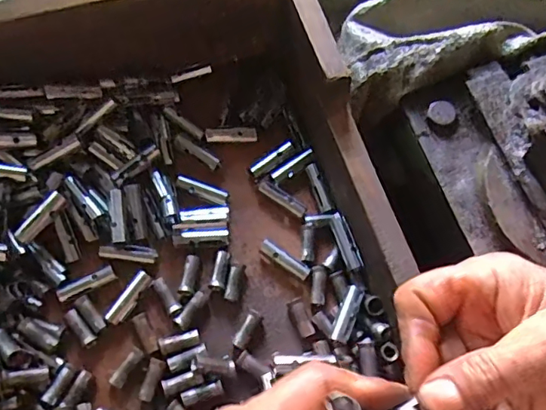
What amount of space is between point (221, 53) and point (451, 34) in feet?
0.540

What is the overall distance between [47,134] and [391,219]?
0.229 metres

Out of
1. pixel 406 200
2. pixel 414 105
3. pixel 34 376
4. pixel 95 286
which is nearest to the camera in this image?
pixel 34 376

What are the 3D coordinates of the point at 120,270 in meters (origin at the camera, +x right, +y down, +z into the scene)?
(-0.099, 0.042, 0.341)

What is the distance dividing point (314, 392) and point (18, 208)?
9.05 inches

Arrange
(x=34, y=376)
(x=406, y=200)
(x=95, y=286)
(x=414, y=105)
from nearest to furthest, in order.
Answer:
1. (x=34, y=376)
2. (x=95, y=286)
3. (x=414, y=105)
4. (x=406, y=200)

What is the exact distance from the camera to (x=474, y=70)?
1.205ft

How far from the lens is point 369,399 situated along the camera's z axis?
0.688ft

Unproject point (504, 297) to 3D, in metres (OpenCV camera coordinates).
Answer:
(0.100, 0.040, 0.227)

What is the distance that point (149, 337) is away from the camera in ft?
1.067

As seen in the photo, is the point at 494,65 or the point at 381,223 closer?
the point at 381,223

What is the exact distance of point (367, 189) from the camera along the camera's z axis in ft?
1.058

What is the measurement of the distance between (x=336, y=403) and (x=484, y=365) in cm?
6.2

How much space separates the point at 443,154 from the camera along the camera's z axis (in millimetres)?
359

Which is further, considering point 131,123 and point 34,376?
point 131,123

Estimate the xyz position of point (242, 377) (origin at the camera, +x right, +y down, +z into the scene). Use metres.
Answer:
(-0.019, 0.109, 0.331)

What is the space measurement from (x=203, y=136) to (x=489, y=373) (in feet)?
0.817

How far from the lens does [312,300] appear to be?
34.3 cm

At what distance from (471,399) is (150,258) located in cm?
21.4

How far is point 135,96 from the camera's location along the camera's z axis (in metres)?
0.377

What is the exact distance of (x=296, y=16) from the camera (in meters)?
0.342

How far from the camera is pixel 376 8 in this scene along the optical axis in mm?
389
